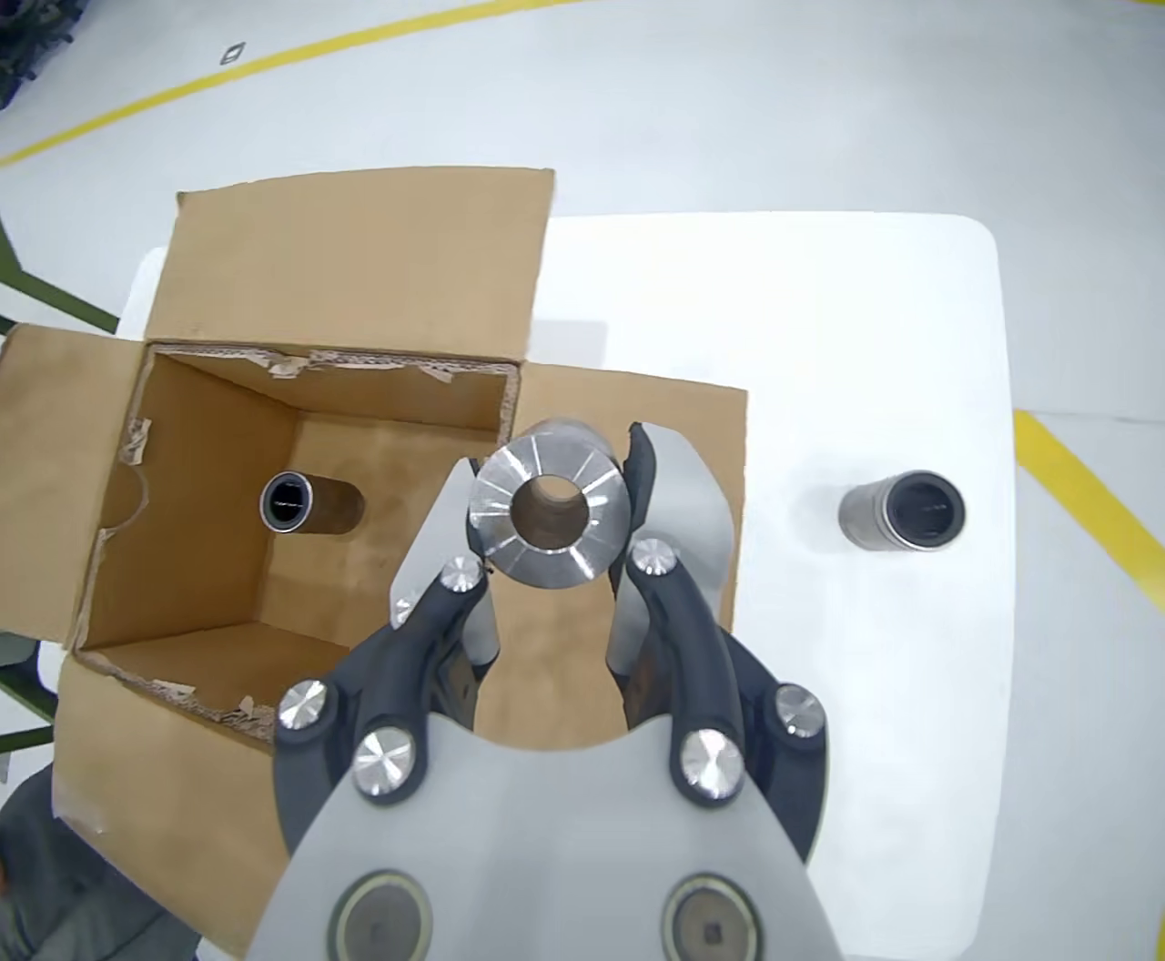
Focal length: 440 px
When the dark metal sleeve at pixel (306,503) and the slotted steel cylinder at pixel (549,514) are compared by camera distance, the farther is the dark metal sleeve.
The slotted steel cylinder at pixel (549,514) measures 3cm across.
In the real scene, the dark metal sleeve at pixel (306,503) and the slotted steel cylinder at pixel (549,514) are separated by 32cm, point to point.
